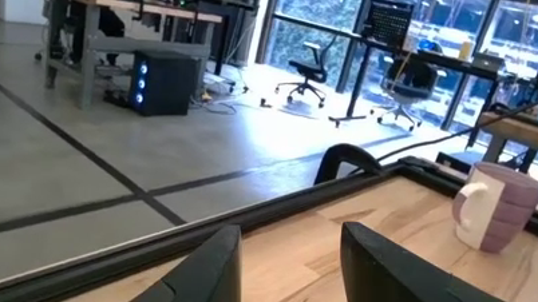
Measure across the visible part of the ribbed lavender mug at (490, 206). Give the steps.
Physical span ≈ 9.5 cm
Opposite edges: (460, 190), (525, 225)
Span in the image = √((525 - 460)² + (225 - 190)²) = 74 px
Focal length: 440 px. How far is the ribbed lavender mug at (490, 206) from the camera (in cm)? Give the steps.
Distance = focal length × physical span / span in the image = 440 × 9.5 / 74 = 56.5 cm
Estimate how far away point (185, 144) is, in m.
2.919
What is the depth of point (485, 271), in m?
0.526
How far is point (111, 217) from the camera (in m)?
1.940
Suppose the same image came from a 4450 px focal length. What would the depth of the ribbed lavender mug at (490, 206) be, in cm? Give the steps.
Distance = focal length × physical span / span in the image = 4450 × 9.5 / 74 = 571.3 cm
